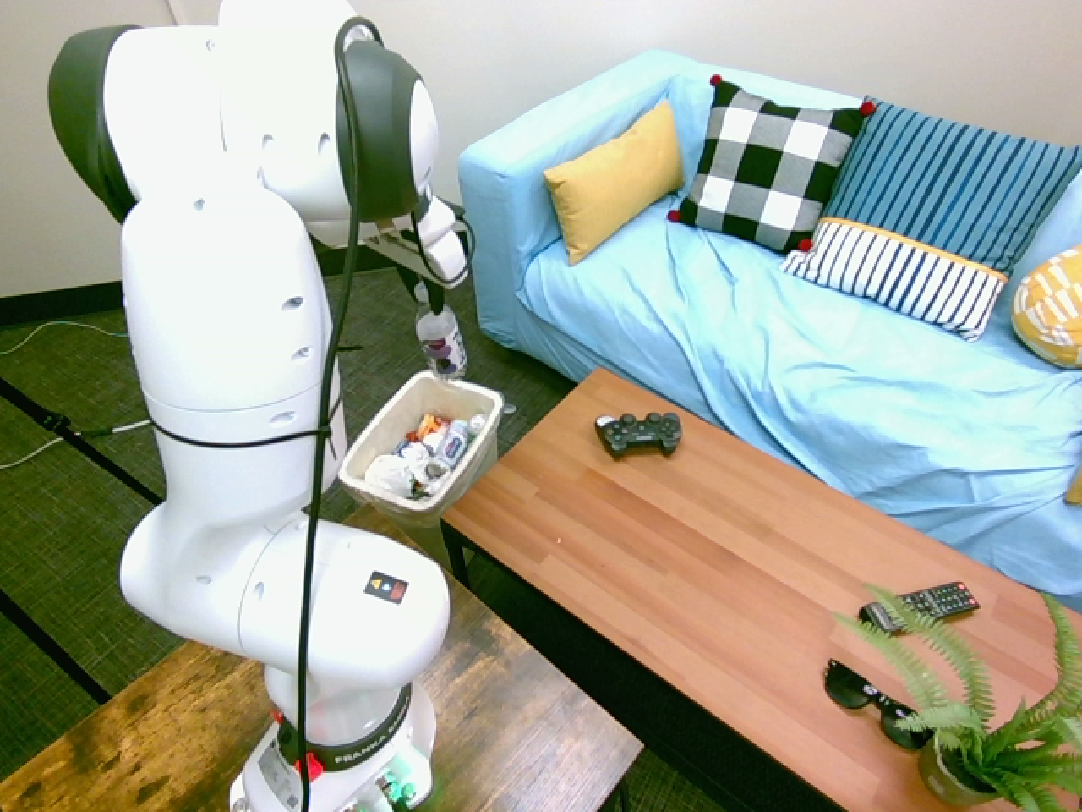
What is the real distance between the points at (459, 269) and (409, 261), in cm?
8.7
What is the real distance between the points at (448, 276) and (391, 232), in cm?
13.4
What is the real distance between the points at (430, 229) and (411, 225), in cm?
8.2
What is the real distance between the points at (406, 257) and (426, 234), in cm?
10.3
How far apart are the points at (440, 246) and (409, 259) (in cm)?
8.5
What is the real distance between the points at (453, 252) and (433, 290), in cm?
11.2
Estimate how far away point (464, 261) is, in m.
0.92
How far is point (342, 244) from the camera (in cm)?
78.8
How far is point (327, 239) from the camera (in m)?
0.77
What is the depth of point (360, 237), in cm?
78.5
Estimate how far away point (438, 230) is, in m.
0.87
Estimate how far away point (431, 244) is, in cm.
87.5
